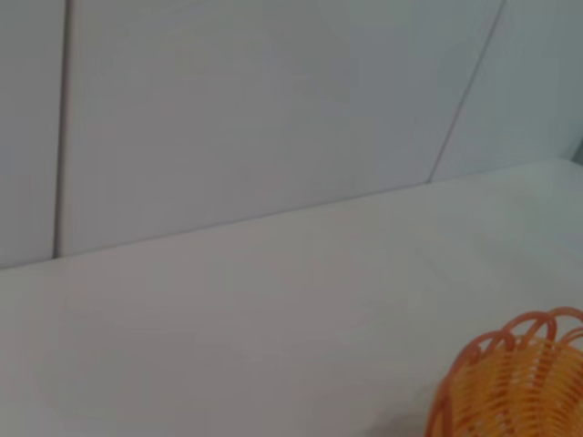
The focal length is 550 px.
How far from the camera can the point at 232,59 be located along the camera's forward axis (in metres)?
0.34

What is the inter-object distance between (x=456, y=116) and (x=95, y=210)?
0.36 meters

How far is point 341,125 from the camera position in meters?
0.44

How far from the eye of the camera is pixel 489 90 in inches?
21.71

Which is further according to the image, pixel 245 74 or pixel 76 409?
pixel 245 74

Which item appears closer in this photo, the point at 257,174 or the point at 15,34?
the point at 15,34

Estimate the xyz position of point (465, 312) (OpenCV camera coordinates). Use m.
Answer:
(0.128, 0.065, 0.396)

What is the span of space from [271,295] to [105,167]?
13.0 centimetres

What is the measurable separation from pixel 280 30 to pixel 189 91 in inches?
2.75

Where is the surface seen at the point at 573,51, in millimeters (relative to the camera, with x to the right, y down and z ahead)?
(318, -188, 619)

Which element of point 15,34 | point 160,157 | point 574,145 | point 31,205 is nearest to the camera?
point 15,34

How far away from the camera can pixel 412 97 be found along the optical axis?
477mm

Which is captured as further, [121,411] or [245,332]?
[245,332]

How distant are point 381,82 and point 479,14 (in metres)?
0.11

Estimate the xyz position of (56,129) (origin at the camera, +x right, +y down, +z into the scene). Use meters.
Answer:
(-0.120, -0.048, 0.293)

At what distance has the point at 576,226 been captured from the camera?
0.58 metres

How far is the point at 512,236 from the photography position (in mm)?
525

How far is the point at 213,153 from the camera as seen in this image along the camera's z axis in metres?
0.37

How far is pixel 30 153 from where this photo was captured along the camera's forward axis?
29.1cm

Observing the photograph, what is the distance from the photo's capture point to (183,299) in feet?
1.11

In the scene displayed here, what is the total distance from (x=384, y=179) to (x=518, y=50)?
0.18 metres

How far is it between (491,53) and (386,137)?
5.22 inches

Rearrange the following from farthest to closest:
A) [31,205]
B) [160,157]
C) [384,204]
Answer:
1. [384,204]
2. [160,157]
3. [31,205]
